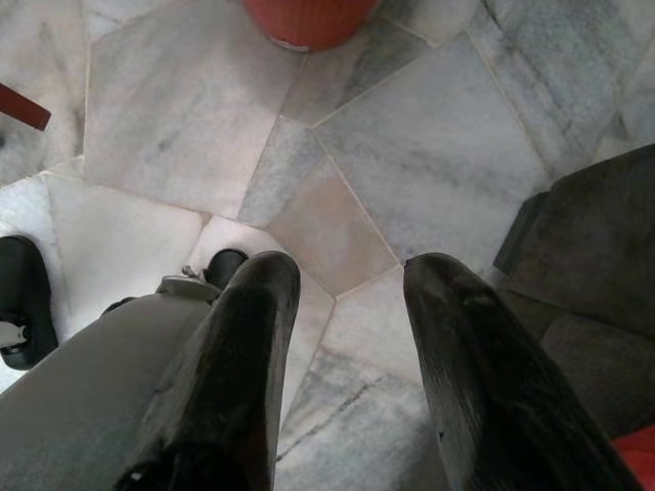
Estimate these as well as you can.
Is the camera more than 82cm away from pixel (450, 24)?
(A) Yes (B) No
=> B
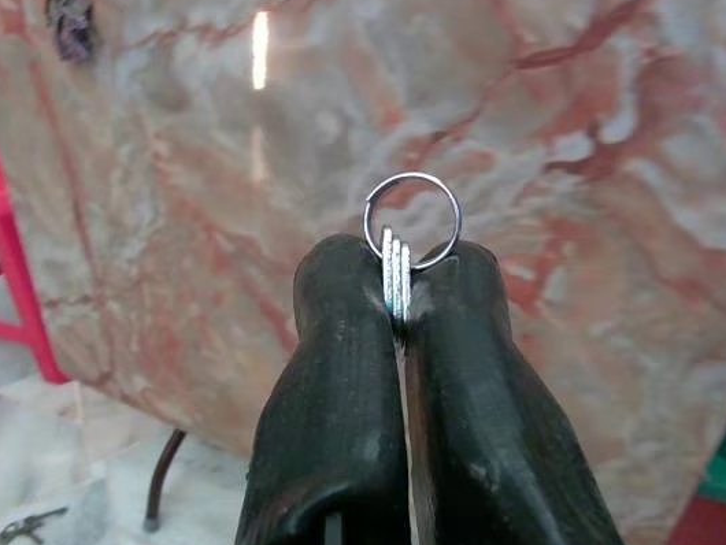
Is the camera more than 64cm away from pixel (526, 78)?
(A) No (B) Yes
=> A
